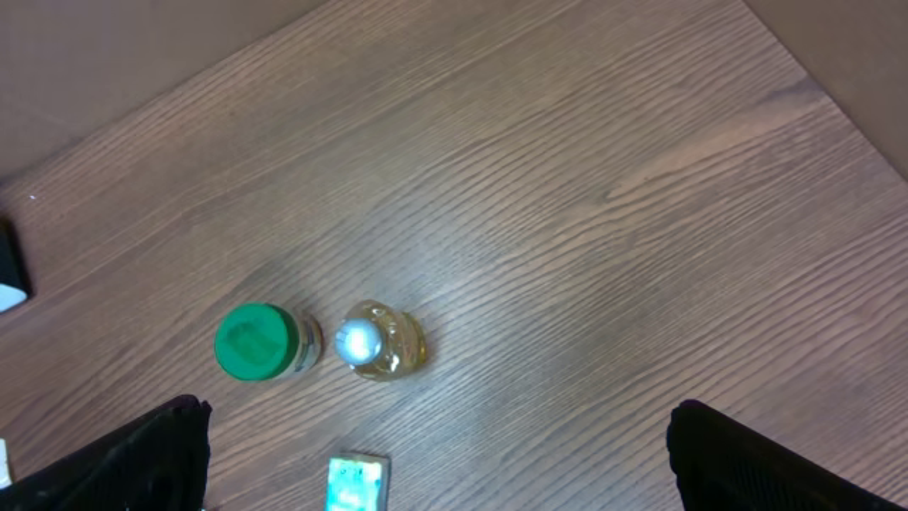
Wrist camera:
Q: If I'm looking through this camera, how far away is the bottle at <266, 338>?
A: 38.7cm.
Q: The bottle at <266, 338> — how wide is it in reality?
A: 6.3cm.
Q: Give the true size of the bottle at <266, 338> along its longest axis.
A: 9.6cm.
